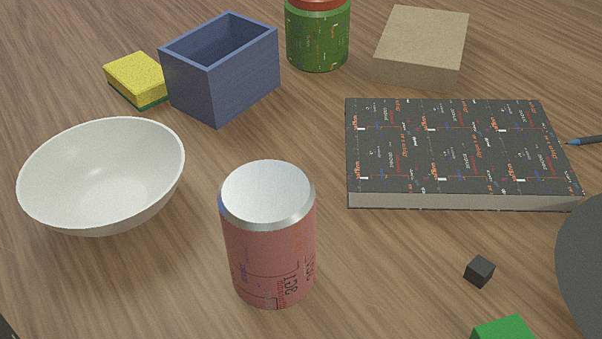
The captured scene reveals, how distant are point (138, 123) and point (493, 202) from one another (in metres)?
0.372

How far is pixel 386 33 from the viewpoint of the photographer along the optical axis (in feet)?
2.281

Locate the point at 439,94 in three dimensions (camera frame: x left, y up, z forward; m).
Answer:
(-0.176, 0.096, 0.658)

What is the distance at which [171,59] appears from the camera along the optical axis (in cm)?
58.8

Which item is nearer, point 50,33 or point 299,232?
point 299,232

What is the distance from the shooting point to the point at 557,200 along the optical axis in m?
0.501

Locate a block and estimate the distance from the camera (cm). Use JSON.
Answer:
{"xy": [502, 337], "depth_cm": 39.3}

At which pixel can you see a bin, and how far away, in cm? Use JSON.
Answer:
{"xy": [228, 76], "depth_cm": 58.9}

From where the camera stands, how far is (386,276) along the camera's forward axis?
46.1 centimetres

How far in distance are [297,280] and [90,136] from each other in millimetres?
285

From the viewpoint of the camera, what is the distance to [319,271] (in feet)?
1.530

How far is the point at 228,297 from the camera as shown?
0.449 meters

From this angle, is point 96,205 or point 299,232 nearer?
point 299,232

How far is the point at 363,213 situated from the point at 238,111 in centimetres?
21.3

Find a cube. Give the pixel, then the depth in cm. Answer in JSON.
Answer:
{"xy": [479, 271], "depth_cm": 44.1}

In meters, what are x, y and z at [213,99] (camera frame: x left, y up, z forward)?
(0.098, 0.078, 0.586)

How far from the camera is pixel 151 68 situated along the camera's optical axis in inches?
26.09

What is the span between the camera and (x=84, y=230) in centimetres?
44.6

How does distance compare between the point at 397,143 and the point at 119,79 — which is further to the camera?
the point at 119,79

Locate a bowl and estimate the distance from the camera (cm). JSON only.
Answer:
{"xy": [102, 176], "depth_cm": 55.4}

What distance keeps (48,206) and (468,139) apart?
42.9 centimetres
